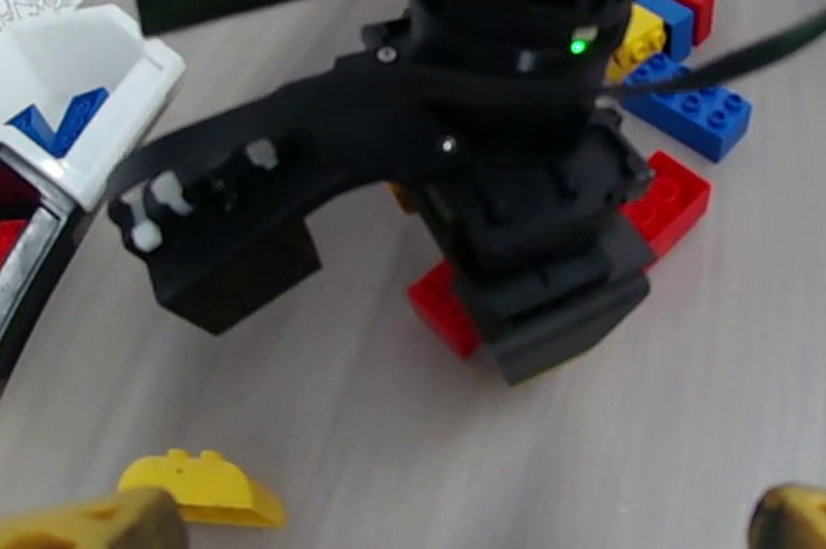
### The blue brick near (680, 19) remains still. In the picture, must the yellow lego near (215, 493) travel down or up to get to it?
up

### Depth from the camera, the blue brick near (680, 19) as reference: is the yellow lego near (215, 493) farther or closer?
closer

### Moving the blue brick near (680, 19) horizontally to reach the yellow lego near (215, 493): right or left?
left

